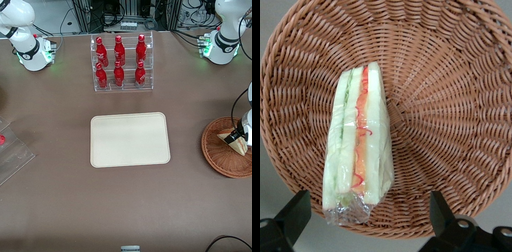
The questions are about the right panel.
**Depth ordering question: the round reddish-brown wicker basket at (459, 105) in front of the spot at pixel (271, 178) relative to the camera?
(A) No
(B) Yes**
(B)

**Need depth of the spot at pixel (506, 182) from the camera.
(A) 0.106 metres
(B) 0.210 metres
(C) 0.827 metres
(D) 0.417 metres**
(B)

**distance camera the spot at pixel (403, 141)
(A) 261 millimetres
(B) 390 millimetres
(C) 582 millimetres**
(A)

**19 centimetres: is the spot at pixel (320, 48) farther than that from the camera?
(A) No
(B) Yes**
(B)

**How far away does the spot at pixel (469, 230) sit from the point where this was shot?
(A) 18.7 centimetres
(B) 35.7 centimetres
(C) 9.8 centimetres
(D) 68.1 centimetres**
(C)

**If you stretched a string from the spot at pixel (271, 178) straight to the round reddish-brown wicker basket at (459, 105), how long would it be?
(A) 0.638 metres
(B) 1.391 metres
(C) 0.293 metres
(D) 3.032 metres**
(C)

